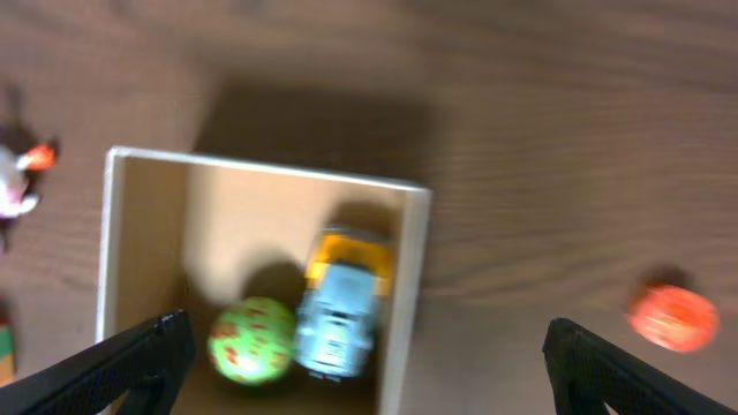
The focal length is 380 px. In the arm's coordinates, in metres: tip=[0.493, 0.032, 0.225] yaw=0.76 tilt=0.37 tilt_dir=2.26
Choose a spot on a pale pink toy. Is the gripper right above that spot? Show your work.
Pale pink toy: pixel (19, 202)
Where the gripper would land: (360, 235)
Error right in the image ~ -0.279 m
Error up in the image ~ 0.025 m
Image right, in the arm's axes = (cos(yaw), sin(yaw)) = (cos(0.76), sin(0.76)) = (0.725, 0.689)
Image up, in the arm's axes = (-sin(yaw), cos(yaw)) = (-0.689, 0.725)
Move = error right * image right + error up * image up = -0.279 * (0.725, 0.689) + 0.025 * (-0.689, 0.725) = (-0.220, -0.174) m
New position = tip + move = (0.493, 0.032) + (-0.220, -0.174) = (0.273, -0.142) m
Length of the move = sqrt((-0.220)**2 + (-0.174)**2) = 0.280 m
Lined up (within 0.02 m)? 0.280 >= 0.02, so no
